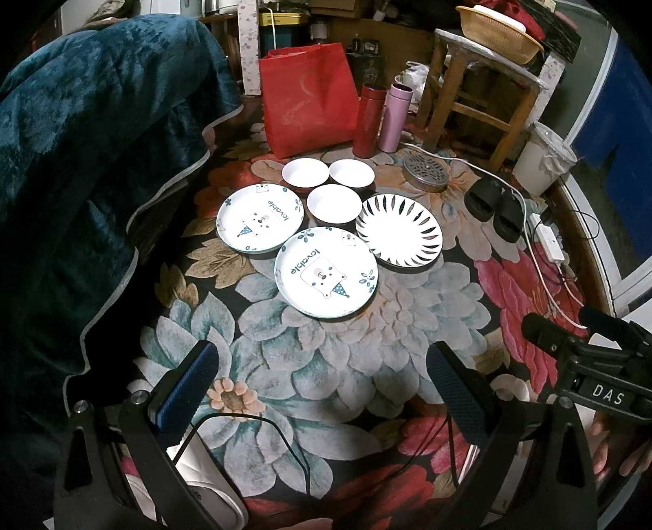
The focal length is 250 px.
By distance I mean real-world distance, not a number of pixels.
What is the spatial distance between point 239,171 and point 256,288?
347 mm

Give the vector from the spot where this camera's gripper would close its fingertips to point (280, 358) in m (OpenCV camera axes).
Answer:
(-0.075, 0.109, 0.266)

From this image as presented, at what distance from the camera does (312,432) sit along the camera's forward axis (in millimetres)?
340

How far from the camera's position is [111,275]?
0.286m

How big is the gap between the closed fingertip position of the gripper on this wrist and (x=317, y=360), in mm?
292

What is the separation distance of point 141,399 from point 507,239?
0.767 meters

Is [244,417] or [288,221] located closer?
[244,417]

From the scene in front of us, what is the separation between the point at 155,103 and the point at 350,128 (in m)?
0.500

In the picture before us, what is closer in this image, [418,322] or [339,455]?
[339,455]

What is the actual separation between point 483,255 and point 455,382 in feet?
1.867

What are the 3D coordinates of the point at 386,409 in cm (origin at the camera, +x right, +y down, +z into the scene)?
(10.2, 22.8, 36.4)

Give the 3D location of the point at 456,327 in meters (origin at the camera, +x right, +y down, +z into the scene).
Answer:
(0.257, 0.109, 0.440)

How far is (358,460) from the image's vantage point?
0.320 m

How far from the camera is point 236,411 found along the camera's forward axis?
34.6 cm

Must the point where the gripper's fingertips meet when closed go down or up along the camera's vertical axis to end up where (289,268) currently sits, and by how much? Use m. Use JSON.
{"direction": "up", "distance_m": 0.041}

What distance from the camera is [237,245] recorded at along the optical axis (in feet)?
1.589

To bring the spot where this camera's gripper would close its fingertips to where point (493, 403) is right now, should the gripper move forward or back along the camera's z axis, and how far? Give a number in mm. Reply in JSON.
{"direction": "back", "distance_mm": 66}

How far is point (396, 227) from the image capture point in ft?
1.788

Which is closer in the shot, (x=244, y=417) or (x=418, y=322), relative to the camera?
(x=244, y=417)

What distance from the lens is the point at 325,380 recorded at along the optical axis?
1.258 ft

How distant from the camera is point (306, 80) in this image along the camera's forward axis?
0.441m

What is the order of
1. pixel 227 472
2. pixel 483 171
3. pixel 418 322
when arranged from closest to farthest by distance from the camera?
pixel 227 472
pixel 418 322
pixel 483 171

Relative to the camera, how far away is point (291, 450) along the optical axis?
323 millimetres

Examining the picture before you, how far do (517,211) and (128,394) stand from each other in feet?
3.434

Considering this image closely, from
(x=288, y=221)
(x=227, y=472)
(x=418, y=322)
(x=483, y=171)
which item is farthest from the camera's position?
(x=483, y=171)

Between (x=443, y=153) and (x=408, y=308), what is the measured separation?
611mm

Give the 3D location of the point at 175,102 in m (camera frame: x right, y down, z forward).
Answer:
(-0.261, -0.296, 0.305)
